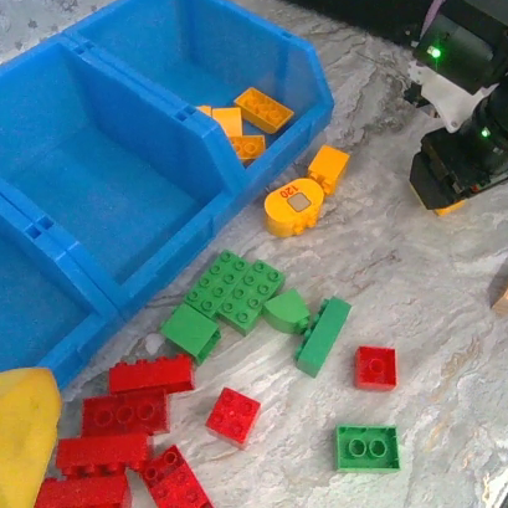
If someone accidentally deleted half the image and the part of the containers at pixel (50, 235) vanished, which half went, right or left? left
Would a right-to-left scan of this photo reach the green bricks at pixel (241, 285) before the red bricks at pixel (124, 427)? yes
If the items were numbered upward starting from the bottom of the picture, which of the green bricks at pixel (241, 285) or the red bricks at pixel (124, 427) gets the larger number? the green bricks
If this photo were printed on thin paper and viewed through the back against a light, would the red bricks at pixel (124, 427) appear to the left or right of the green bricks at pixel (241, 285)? right
